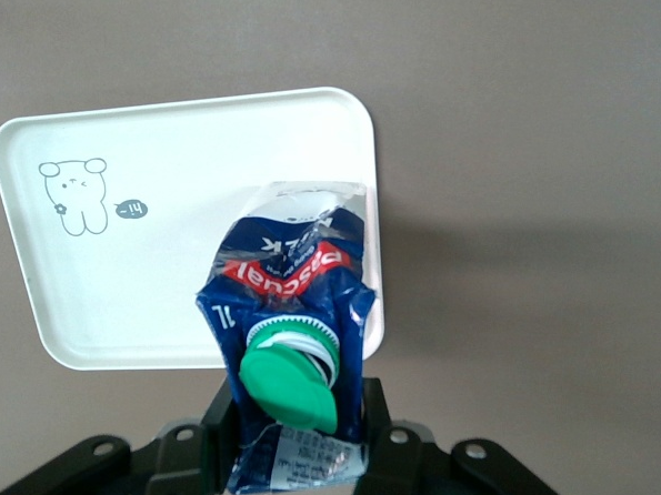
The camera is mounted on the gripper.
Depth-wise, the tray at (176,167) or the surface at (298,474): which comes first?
The surface at (298,474).

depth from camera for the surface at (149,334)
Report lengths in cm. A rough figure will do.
38 cm.

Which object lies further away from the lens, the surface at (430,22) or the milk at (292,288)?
The surface at (430,22).

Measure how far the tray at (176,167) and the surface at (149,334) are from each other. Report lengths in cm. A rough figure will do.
15 cm.

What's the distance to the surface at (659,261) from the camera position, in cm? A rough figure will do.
32 cm.

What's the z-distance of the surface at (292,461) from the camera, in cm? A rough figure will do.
15 cm.

